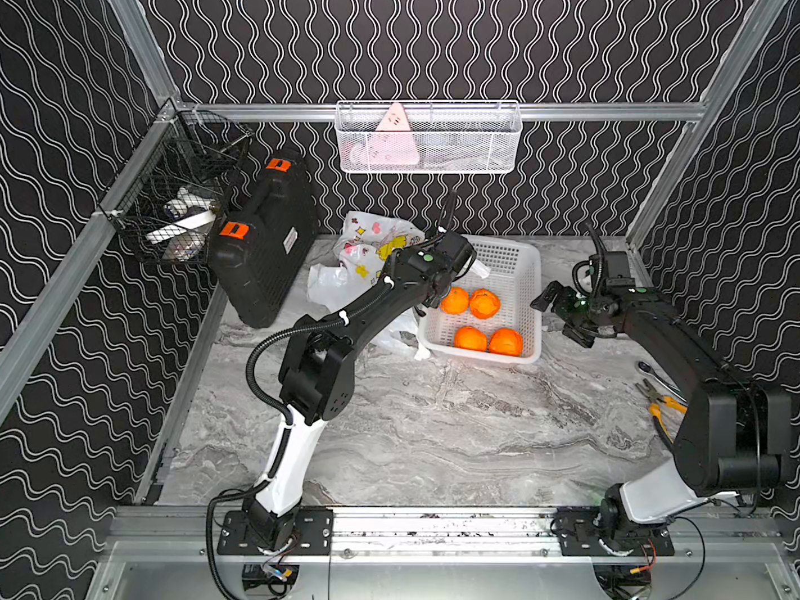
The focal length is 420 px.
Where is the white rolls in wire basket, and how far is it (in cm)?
(190, 216), 76.8 cm
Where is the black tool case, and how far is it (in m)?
(258, 255), 0.898 m
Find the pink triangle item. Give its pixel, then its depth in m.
(393, 143), 0.880 m
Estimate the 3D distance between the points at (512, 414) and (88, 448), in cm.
78.8
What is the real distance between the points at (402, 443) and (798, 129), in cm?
92.2
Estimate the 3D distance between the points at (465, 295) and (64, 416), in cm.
79.2
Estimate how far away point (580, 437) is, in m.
0.871
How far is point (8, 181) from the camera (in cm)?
55.9
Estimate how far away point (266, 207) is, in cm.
95.1
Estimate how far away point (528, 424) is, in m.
0.886
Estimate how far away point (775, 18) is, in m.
0.785
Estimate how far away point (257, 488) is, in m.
0.649
